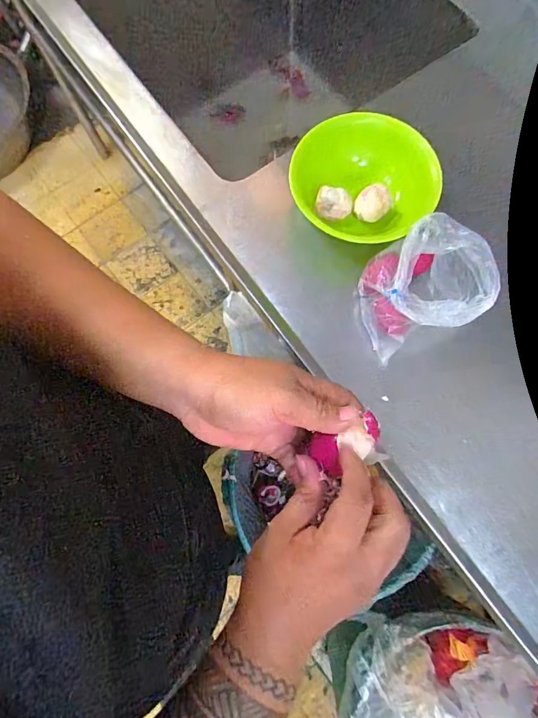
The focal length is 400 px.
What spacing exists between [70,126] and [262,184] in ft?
4.999

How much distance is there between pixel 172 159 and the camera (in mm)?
596

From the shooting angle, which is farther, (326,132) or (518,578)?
(326,132)

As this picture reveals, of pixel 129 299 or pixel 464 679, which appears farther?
pixel 464 679

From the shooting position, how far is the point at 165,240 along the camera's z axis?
155.7 centimetres

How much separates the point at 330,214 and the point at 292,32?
30.72 inches

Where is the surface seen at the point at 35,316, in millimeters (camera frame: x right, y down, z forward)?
(-156, -29, 268)

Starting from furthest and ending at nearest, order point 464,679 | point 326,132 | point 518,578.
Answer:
point 464,679
point 326,132
point 518,578

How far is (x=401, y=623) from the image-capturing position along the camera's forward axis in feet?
2.370

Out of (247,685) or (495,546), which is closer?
(247,685)

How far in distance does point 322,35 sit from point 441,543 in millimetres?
1128

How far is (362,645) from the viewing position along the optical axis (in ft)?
2.323

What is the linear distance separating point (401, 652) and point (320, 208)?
2.379ft

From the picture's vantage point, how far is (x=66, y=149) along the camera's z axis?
5.454 feet

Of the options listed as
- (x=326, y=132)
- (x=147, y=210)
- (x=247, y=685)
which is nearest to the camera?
(x=247, y=685)

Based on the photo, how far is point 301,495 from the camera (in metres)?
0.298

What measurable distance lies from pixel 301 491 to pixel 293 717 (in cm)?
123.8

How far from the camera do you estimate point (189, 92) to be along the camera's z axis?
1.063 metres

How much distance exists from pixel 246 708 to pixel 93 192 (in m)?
1.764

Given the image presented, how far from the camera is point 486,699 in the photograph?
2.226ft

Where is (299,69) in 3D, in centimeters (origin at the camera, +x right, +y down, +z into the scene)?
(8.0, -76.9, 106.2)

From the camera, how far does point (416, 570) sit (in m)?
0.711

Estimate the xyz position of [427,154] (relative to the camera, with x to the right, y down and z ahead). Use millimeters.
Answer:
(203, -263, 513)
